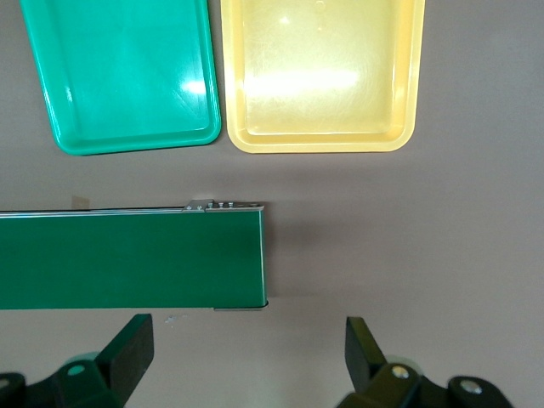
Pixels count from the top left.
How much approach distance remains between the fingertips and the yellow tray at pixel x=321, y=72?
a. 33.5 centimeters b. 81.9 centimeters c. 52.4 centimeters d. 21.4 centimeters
a

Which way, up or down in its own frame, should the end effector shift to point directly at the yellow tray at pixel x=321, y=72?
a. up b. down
a

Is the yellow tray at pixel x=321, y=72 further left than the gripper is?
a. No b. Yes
a

